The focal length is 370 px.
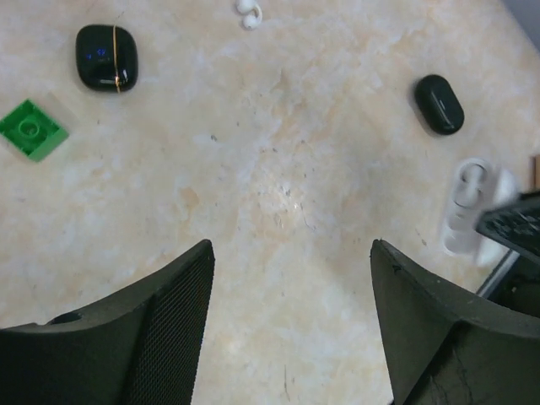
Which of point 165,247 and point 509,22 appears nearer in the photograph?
point 165,247

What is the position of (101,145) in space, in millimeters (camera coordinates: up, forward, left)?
(47, 307, 138)

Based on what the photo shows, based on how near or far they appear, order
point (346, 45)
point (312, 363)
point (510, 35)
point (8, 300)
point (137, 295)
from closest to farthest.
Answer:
point (137, 295) < point (8, 300) < point (312, 363) < point (346, 45) < point (510, 35)

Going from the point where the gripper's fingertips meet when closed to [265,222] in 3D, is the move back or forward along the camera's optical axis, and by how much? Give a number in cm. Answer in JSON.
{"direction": "forward", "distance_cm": 18.5}

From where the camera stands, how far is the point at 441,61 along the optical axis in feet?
1.29

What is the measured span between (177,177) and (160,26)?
0.441ft

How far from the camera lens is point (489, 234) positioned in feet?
0.66

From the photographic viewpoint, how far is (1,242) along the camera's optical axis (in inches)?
11.28

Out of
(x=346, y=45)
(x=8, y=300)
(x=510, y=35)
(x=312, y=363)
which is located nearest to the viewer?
(x=8, y=300)

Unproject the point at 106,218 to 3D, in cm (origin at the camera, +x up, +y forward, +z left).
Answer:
(-1.3, 30.4, 13.2)

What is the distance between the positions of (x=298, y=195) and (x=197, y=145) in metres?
0.10

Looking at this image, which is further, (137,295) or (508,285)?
(508,285)

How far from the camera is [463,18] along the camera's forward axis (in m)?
0.40

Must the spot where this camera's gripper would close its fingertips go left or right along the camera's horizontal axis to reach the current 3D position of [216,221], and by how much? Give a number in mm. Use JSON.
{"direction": "left", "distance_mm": 56}

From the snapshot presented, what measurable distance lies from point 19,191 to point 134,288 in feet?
0.83

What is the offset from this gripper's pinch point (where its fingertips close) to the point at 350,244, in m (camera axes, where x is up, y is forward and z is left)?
(-0.021, 0.203, -0.069)

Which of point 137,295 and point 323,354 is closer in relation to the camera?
point 137,295

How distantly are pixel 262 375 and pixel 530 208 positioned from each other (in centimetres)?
25.1

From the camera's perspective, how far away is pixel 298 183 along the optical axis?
0.34 m

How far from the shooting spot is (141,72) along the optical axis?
1.046 ft

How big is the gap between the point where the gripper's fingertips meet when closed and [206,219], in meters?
0.18

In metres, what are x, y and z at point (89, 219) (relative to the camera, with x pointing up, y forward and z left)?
(-0.014, 0.301, 0.144)

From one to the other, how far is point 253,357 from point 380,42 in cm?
33.6

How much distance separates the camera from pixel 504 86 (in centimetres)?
41.2

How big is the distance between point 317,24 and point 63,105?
243 mm

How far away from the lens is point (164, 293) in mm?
92

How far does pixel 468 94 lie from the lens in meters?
0.40
